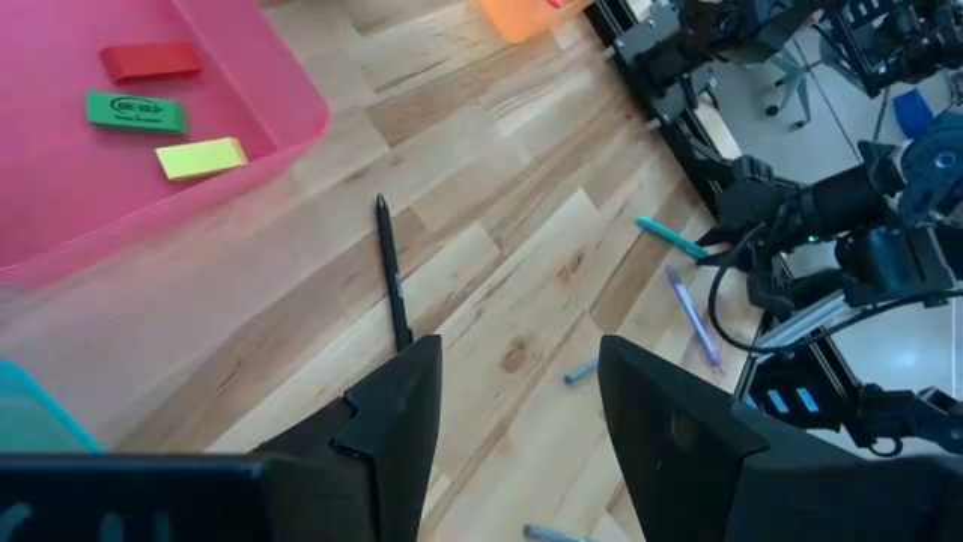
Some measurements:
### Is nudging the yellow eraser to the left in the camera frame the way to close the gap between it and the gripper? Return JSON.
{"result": "no"}

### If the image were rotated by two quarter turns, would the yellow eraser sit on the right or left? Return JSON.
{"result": "right"}

